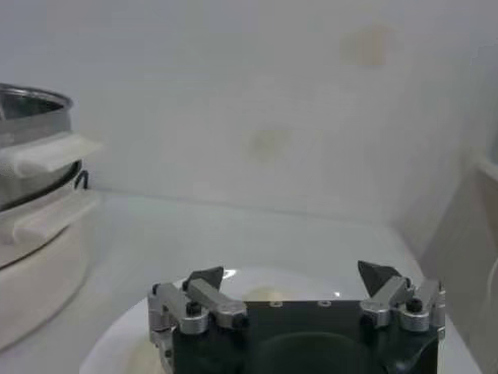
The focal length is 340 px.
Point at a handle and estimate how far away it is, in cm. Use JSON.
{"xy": [36, 226], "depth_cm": 30.7}
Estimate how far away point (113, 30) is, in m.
0.56
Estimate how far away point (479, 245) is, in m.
0.67
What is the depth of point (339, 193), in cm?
64.6
